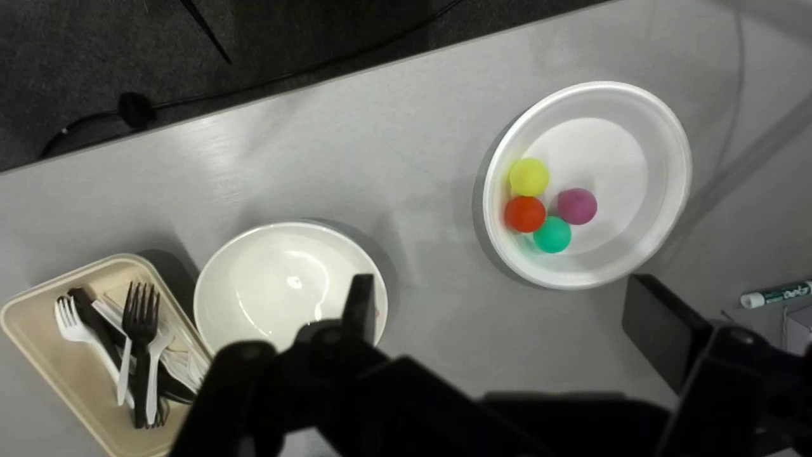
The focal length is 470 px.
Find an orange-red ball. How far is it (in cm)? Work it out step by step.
Pixel: (526, 214)
Opposite edges: (503, 214), (545, 214)
Size in the image = 545 − 503 = 42 px
Real size ≈ 4.3 cm
Distance from the camera = focal length × real size / size in the image = 470 × 4.3 / 42 = 48.1 cm
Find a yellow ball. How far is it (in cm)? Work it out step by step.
Pixel: (530, 176)
Opposite edges: (507, 177), (549, 177)
Size in the image = 549 − 507 = 42 px
Real size ≈ 4.0 cm
Distance from the camera = focal length × real size / size in the image = 470 × 4.0 / 42 = 44.8 cm
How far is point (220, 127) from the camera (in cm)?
43.9
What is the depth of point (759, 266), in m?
0.573
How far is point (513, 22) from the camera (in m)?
1.151
